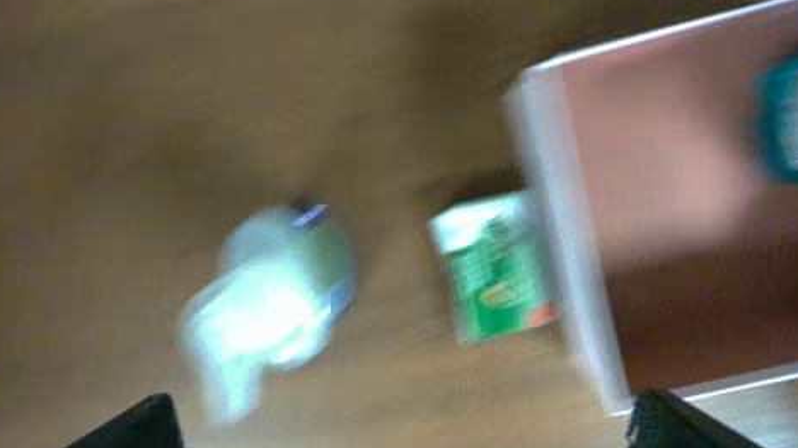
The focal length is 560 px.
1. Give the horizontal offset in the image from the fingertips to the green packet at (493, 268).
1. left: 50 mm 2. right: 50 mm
2. right: 50 mm
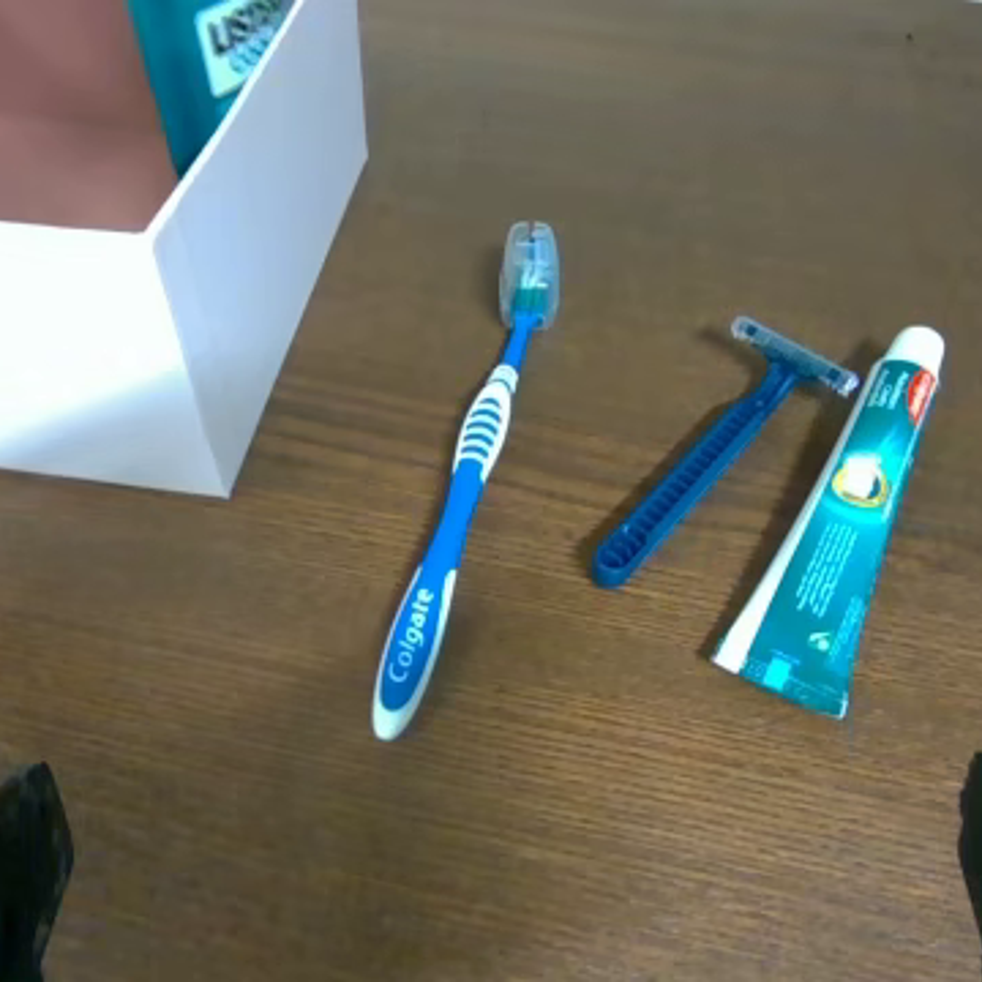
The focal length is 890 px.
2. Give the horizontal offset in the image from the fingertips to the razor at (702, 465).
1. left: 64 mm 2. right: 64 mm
2. right: 64 mm
